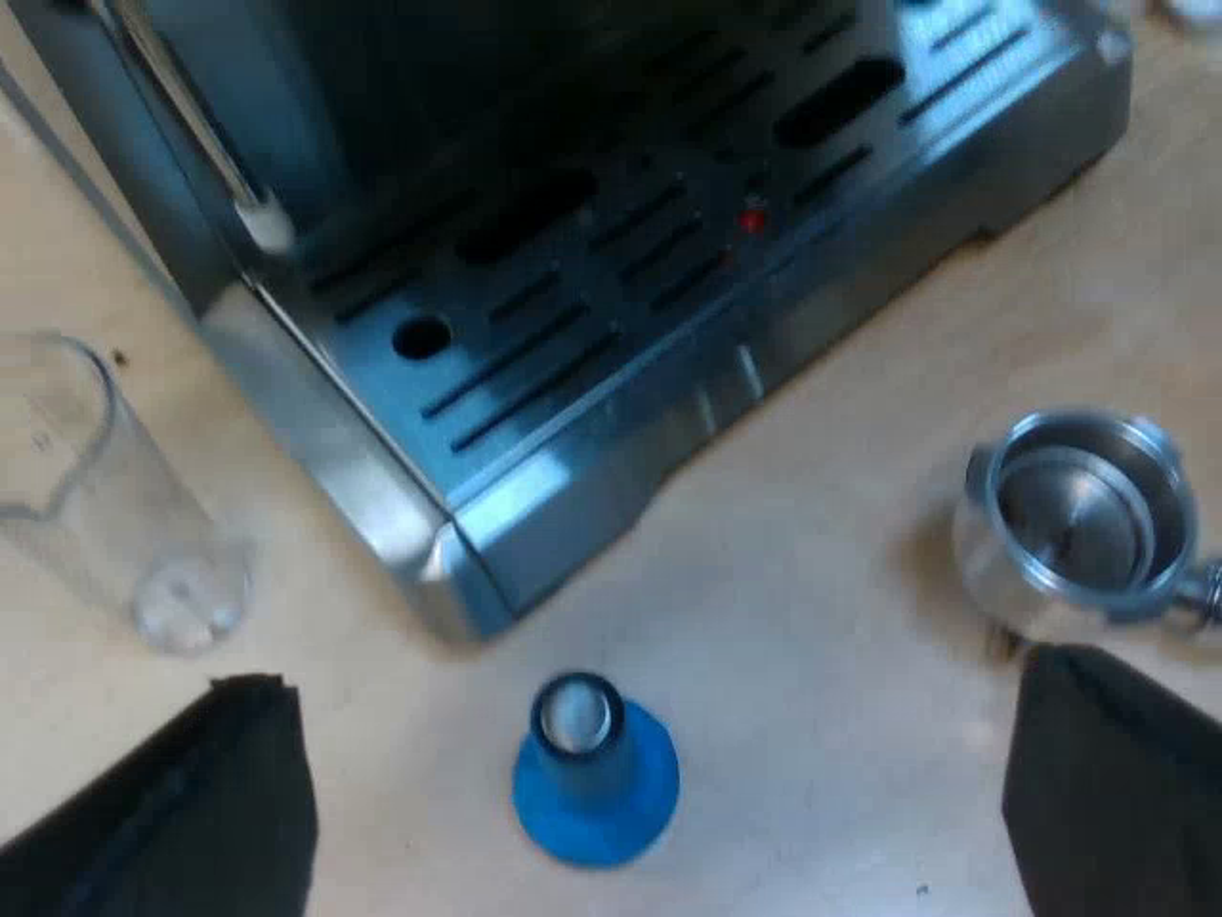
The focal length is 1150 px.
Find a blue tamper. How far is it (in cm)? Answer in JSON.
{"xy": [592, 774], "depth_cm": 30.1}
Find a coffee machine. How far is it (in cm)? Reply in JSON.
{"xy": [669, 247], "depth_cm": 38.0}
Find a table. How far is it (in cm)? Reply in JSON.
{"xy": [821, 631], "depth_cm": 37.8}
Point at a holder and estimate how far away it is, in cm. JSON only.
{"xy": [1079, 516], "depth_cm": 34.3}
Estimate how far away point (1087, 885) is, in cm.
10.3
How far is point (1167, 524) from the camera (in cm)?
32.5
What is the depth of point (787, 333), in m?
0.379
